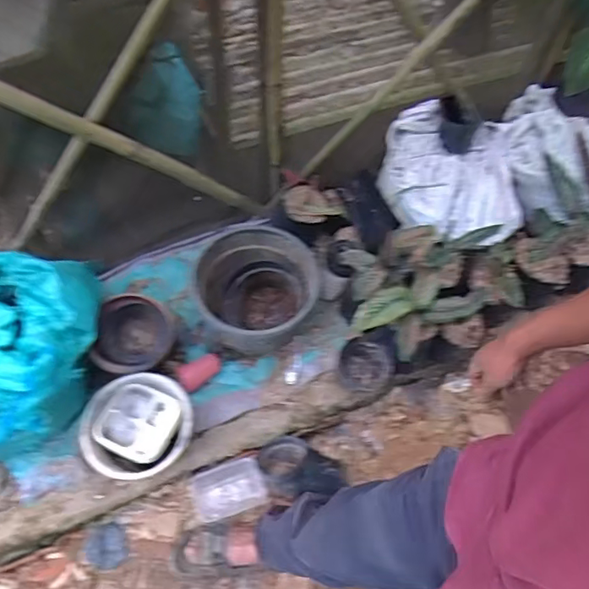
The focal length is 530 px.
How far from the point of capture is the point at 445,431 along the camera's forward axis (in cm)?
151.8

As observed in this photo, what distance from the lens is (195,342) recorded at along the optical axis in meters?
1.546

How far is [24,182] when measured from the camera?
1386 mm

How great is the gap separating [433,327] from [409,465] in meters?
0.398

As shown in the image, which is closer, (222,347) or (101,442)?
(101,442)

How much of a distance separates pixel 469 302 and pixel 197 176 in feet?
2.586

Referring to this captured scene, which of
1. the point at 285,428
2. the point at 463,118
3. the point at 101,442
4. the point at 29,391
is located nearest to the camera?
the point at 29,391

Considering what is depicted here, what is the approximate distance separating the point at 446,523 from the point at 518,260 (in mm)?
1113

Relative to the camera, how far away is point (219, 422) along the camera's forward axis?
56.93 inches

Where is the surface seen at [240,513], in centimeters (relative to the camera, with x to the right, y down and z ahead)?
(-13.9, 56.3, 138.1)

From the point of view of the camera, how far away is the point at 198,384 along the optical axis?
4.853 ft

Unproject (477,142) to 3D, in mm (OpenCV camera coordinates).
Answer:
(566, -472, 1620)

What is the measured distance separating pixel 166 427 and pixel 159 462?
94mm

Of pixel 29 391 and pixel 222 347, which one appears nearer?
pixel 29 391

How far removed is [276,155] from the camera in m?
1.539

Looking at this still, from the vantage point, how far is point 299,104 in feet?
5.375

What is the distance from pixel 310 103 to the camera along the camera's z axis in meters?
1.651

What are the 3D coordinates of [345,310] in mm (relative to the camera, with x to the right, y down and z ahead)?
(156, 48, 1624)

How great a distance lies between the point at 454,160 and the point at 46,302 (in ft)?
3.924

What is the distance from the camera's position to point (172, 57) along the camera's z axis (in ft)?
4.555

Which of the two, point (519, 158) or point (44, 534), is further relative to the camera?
point (519, 158)

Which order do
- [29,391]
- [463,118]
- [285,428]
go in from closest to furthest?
[29,391], [285,428], [463,118]

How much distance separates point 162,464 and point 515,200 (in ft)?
3.977
